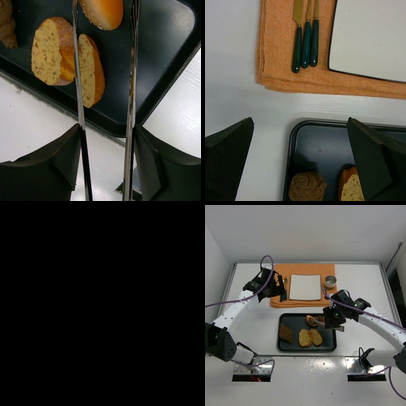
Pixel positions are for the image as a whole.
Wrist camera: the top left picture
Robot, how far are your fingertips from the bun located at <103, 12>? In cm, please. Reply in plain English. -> Straight-line range from the fingertips to the bun located at <103, 12>: 13.9 centimetres.
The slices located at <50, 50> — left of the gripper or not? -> Yes.
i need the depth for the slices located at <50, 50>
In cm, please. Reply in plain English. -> Along the camera's viewing axis, the slices located at <50, 50> is 25.1 centimetres out.
